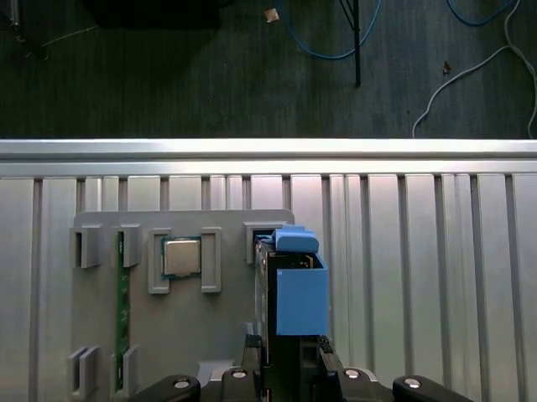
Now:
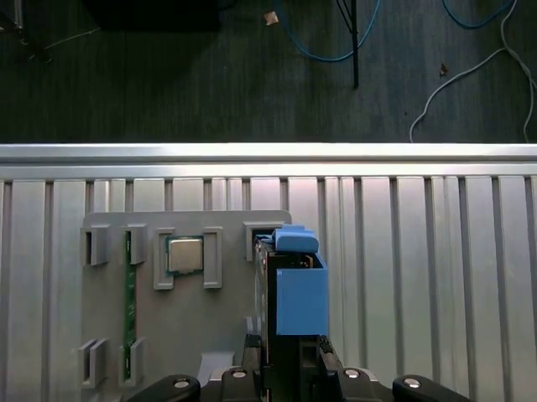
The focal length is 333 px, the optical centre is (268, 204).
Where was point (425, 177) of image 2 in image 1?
[435, 175]
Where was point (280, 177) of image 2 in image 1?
[282, 175]
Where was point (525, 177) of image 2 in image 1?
out of view
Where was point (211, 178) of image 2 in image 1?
[209, 176]
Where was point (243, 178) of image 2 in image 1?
[243, 176]
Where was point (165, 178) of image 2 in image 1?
[161, 176]
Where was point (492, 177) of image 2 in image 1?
[505, 174]
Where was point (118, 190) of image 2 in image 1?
[111, 188]
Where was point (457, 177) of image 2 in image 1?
[469, 174]
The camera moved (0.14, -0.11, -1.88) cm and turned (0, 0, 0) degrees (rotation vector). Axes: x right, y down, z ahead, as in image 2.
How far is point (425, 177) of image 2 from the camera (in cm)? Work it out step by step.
Match in image 1: (435, 175)
Lens distortion: small
Without the rotation = (435, 175) rotated by (0, 0, 0) degrees = (435, 175)
Disparity in x = 435 - 425 = 10 px
Pixels from centre = 435 - 268 = 167 px
Depth = (focal length * move right - pixels from centre * move ahead) / disparity = (333 * 0.14 - 167 * (-1.88)) / 10 = (46.62 - (-313.96)) / 10 = 360.58 / 10 = 36.1 cm
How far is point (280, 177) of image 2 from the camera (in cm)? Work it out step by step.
Match in image 1: (282, 175)
Lens distortion: small
Without the rotation = (282, 175) rotated by (0, 0, 0) degrees = (282, 175)
Disparity in x = 282 - 280 = 2 px, too small to triangulate
Depth: about 35.1 cm
